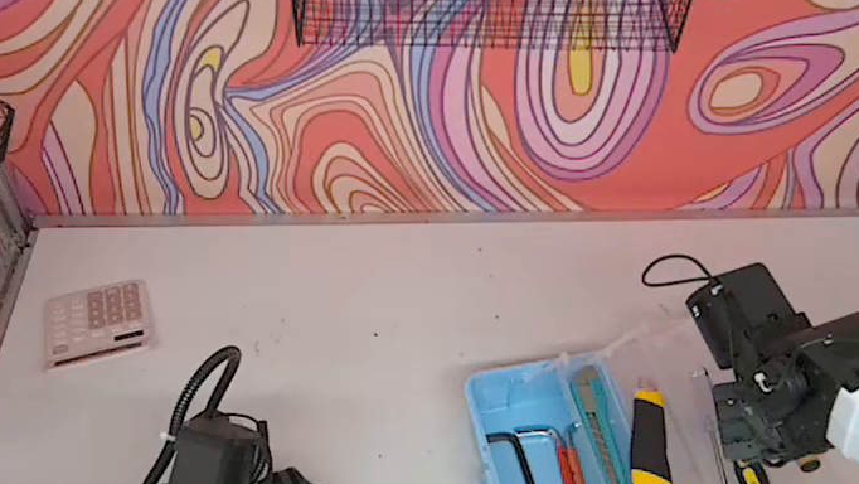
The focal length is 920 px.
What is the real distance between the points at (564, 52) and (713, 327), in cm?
52.5
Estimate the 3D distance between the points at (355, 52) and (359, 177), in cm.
18.8
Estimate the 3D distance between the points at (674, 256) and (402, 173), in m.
0.589
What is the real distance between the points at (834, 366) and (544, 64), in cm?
63.8
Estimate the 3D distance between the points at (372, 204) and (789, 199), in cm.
57.8
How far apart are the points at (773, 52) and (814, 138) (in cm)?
16.2
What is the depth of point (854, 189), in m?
1.271
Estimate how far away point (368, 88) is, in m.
1.134
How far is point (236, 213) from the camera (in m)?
1.261
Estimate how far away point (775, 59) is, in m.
1.108
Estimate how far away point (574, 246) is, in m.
1.228
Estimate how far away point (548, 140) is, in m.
1.203
